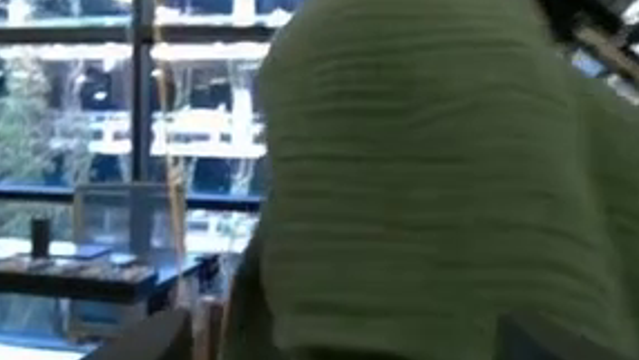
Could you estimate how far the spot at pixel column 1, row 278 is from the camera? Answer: 222.6 centimeters, roughly.
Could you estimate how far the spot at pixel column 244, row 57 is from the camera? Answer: 340.2 centimeters, roughly.
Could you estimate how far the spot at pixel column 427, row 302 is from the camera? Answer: 14.7 centimeters, roughly.
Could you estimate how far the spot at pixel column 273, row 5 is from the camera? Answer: 342.7 centimeters, roughly.
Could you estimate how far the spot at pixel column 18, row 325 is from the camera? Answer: 344.8 centimeters, roughly.
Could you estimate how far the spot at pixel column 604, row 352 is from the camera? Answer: 8.8 centimeters, roughly.
